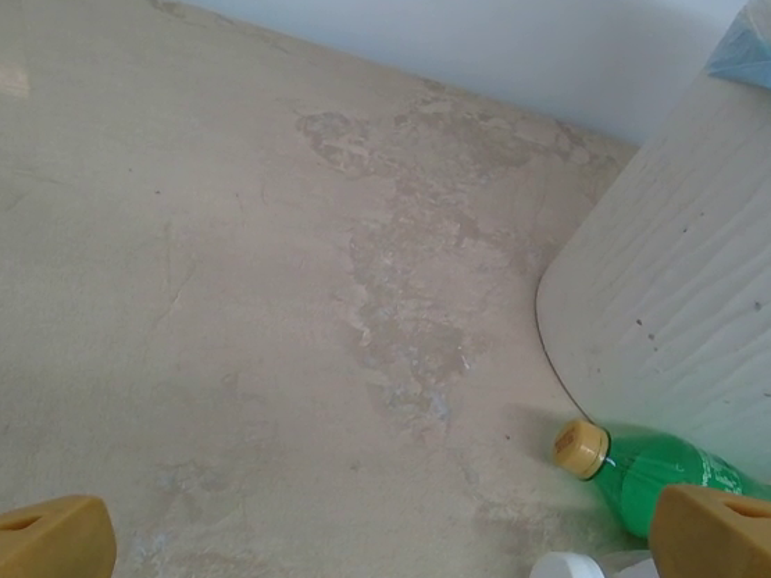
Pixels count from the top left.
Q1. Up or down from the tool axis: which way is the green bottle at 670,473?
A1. down

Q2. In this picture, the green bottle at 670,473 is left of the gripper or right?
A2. right

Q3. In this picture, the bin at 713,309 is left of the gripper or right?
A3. right

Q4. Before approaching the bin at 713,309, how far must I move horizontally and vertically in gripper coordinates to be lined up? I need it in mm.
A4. 174 mm right; 46 mm down

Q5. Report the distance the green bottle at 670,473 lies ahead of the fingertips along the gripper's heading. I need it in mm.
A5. about 156 mm

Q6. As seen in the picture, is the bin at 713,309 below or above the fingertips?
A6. above

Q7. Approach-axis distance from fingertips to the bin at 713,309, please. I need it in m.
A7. about 0.184 m

